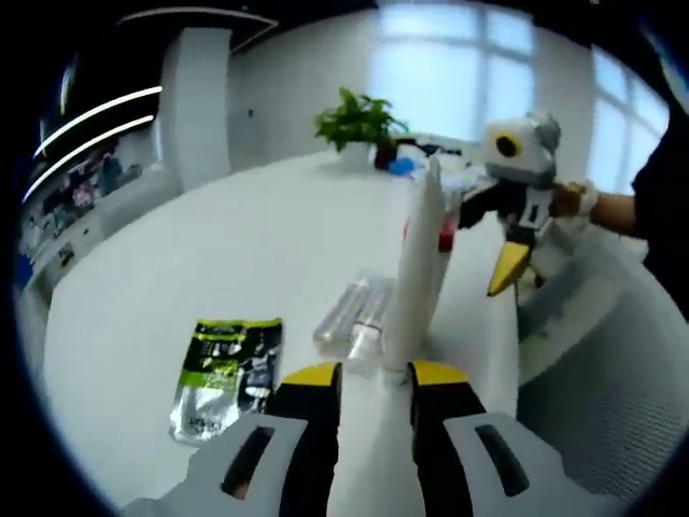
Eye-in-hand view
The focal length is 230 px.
<question>Which sits further from the lens, the point at (216, 367) or the white tube at (415, 269)?</question>
<answer>the point at (216, 367)</answer>
<question>what depth is the green-and-black sachet at (226, 361) at
Round it.</question>
<answer>19 cm</answer>
<question>From the camera, how far is the potted plant at (361, 119)? Round it.</question>
<answer>81 cm</answer>
<question>Depth of the point at (391, 418) from the viewer? Round it.</question>
<answer>16 cm</answer>
